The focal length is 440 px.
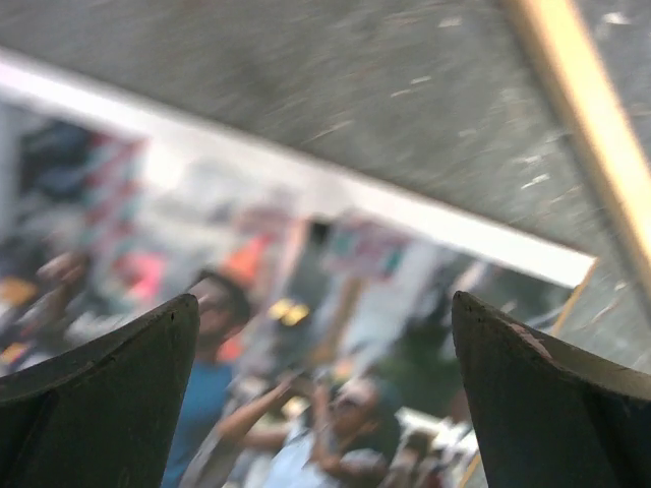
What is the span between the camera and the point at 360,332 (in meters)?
0.242

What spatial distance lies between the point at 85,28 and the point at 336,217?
0.475 feet

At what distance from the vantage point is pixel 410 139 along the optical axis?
0.681 feet

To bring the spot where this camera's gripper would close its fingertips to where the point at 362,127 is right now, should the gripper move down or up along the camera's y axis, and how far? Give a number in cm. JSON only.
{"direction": "up", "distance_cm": 7.4}

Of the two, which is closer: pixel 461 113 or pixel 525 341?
pixel 525 341

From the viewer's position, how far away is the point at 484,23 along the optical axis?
0.618 ft

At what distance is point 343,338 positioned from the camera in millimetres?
244

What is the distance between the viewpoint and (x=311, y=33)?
0.639 ft

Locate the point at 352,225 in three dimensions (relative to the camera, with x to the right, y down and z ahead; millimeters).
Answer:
(14, -9, 221)

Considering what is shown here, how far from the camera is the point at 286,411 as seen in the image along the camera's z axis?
264 millimetres

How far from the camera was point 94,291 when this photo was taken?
0.808ft

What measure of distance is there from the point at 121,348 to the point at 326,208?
13.8 centimetres

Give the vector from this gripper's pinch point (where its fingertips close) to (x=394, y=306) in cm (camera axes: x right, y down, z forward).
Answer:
(3.8, 1.4, 8.5)

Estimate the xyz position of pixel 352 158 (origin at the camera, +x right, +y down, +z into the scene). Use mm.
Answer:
(13, -41, 212)

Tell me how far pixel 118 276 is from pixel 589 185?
0.247m

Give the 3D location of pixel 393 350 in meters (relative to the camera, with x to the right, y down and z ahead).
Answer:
(0.038, 0.059, 0.244)

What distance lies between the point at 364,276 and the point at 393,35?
11.5 cm

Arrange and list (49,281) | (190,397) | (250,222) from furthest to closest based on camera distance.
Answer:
(190,397) → (49,281) → (250,222)

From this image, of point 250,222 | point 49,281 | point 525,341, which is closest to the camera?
point 525,341

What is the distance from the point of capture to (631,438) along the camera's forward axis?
6.0 cm

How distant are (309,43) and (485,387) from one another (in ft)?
0.523

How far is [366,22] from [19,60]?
0.164 metres

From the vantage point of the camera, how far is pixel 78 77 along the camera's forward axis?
20.8cm

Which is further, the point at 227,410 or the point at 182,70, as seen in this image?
the point at 227,410

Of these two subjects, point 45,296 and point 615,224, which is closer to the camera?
point 615,224

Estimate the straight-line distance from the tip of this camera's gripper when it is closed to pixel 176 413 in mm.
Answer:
56

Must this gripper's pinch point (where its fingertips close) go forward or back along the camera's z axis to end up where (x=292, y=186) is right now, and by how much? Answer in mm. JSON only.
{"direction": "forward", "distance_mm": 67}
